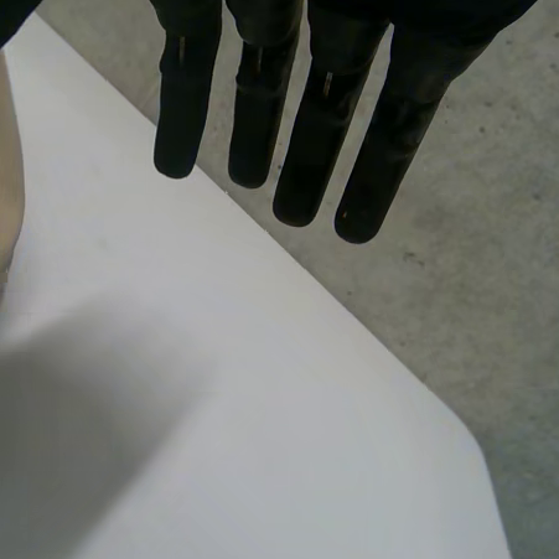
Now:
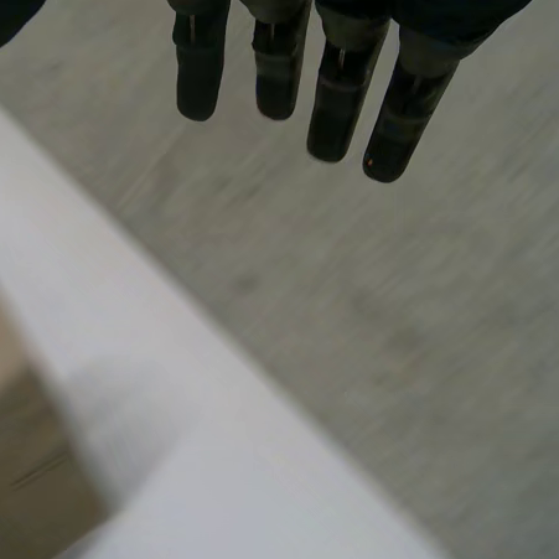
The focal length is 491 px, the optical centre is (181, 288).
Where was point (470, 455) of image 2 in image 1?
[493, 324]
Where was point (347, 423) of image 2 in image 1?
[375, 300]
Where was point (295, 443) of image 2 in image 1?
[325, 315]
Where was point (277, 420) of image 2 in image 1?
[307, 295]
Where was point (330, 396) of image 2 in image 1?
[358, 274]
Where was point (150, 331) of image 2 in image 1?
[186, 210]
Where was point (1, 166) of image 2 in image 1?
[32, 55]
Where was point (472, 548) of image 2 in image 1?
[490, 411]
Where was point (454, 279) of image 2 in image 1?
[487, 150]
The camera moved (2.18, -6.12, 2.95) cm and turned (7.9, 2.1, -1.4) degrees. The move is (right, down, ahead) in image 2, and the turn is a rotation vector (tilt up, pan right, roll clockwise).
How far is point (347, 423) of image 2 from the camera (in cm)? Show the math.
In image 1: (375, 300)
Lens distortion: small
Without the rotation = (375, 300) rotated by (-7.9, -2.1, 1.4) degrees = (356, 372)
Disparity in y = 372 - 423 = -51 px
Pixels from centre = 372 - 288 = 84 px
Depth = (focal length * move down - pixels from centre * move ahead) / disparity = (491 * (-6.12) - 84 * 2.95) / (-51) = (-3004.92 - 247.8) / (-51) = -3252.72 / (-51) = 63.8 cm
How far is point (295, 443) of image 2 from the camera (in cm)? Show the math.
In image 1: (325, 315)
Lens distortion: small
Without the rotation = (325, 315) rotated by (-7.9, -2.1, 1.4) degrees = (306, 387)
Disparity in y = 387 - 443 = -56 px
Pixels from centre = 387 - 288 = 99 px
Depth = (focal length * move down - pixels from centre * move ahead) / disparity = (491 * (-6.12) - 99 * 2.95) / (-56) = (-3004.92 - 292.05) / (-56) = -3296.97 / (-56) = 58.9 cm
